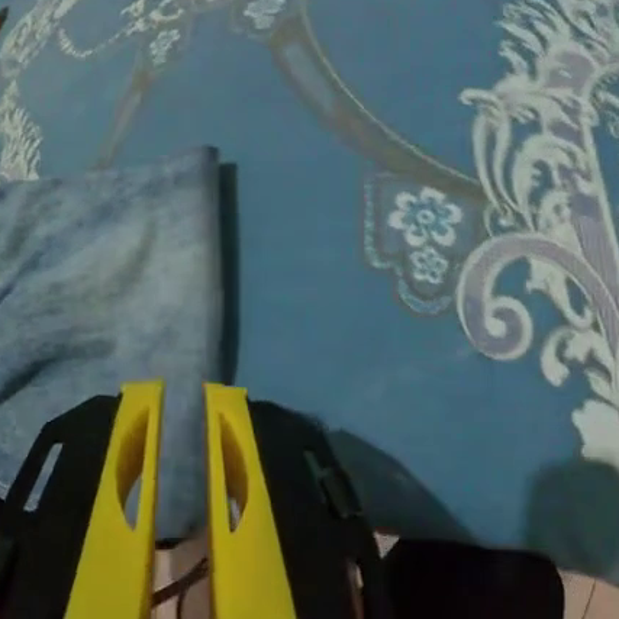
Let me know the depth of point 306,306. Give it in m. 0.290 metres
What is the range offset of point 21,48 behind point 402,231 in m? 0.344 metres
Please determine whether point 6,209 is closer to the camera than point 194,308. no
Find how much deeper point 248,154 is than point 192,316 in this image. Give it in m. 0.074 metres
